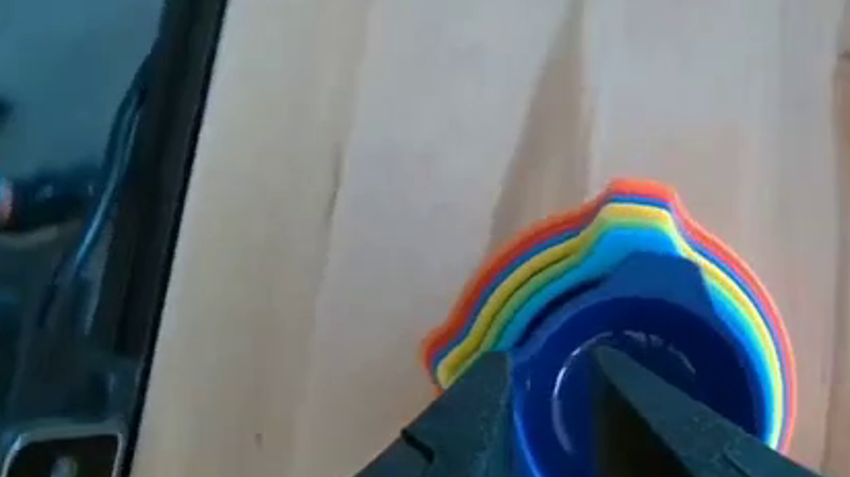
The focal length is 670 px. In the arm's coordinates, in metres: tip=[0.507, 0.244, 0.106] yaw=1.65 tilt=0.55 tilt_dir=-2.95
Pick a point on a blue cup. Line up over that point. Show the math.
Blue cup: pixel (673, 362)
Going straight down, the gripper lands at: (554, 378)
Gap right in the image: about 0.027 m
Gap up in the image: about 0.003 m
Image right, in the arm's axes = (cos(yaw), sin(yaw)) = (cos(1.65), sin(1.65)) = (-0.079, 0.997)
Image up, in the arm's axes = (-sin(yaw), cos(yaw)) = (-0.997, -0.079)
Move = gap right * image right + gap up * image up = 0.027 * (-0.079, 0.997) + 0.003 * (-0.997, -0.079) = (-0.005, 0.027) m
Target = tip + move = (0.507, 0.244) + (-0.005, 0.027) = (0.502, 0.271) m
Length of the move = sqrt((-0.005)^2 + 0.027^2) = 0.027 m
Lined up already (within 0.02 m)? 0.027 >= 0.02, so no
